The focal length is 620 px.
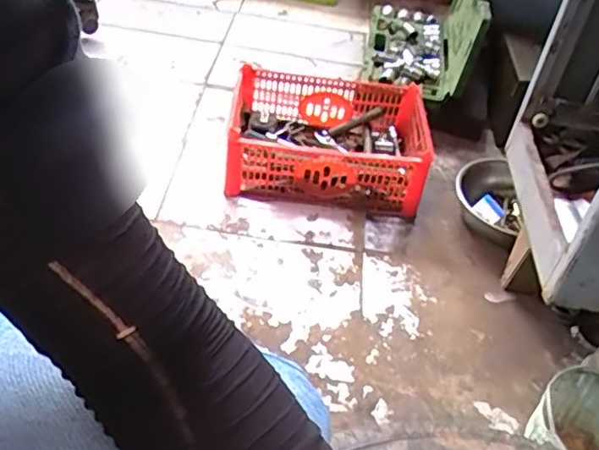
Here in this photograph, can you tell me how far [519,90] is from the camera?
4.144 ft

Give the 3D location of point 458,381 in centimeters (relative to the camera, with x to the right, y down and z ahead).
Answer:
(25.3, 24.9, 98.2)

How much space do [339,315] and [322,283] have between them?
0.067 m

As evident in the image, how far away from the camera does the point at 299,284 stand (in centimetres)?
107.6

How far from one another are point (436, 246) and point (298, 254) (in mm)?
276

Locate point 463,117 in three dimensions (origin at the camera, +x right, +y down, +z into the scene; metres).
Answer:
(0.362, -0.238, 1.369)

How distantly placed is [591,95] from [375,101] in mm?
436

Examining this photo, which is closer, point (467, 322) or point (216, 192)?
point (467, 322)

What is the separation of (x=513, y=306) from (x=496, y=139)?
468 mm

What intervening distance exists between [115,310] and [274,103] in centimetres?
101.0

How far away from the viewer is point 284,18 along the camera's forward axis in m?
1.583

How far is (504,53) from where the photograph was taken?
1.351m

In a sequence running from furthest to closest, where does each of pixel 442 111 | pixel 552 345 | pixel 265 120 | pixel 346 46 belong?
pixel 346 46, pixel 442 111, pixel 265 120, pixel 552 345

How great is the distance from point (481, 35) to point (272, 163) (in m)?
0.485

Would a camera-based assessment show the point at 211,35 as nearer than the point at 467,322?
No

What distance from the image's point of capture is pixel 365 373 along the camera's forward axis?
97.2cm

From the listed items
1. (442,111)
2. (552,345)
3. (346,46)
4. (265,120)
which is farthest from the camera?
(346,46)

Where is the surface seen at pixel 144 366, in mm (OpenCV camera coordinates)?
(-86, 79, 345)

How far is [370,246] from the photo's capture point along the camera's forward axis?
115.7 centimetres

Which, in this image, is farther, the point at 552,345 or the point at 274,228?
the point at 274,228

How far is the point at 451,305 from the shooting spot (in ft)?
3.526

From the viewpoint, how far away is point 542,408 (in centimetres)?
82.6

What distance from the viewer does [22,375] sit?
401 millimetres
